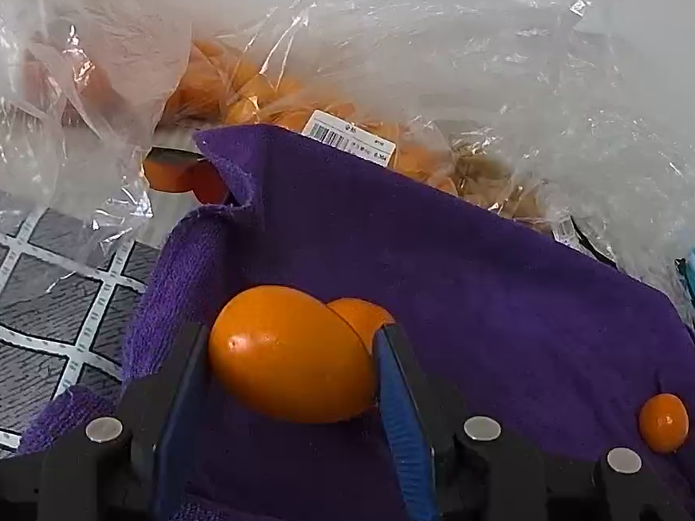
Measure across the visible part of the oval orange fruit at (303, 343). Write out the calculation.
Real size ≈ 2.9 cm
Endpoints: (267, 415), (323, 304)
Size in pixels = √((323 - 267)² + (415 - 304)²) = 124 px
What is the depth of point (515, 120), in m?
0.351
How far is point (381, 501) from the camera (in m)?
0.151
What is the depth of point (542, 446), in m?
0.190
